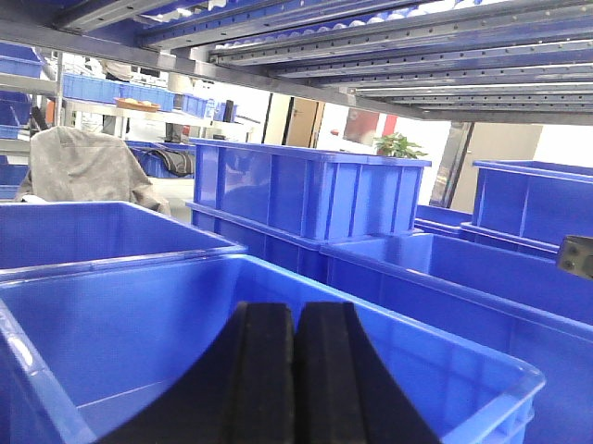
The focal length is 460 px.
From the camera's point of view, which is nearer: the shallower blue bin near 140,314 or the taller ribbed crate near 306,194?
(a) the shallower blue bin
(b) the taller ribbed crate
a
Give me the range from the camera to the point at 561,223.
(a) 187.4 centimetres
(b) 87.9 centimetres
b
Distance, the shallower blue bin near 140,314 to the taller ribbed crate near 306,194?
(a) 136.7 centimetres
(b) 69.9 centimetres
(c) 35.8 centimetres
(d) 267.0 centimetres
c
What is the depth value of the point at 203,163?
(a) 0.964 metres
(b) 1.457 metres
a
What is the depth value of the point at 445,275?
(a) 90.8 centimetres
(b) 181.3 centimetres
a
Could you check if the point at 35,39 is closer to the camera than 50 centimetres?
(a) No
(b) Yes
a
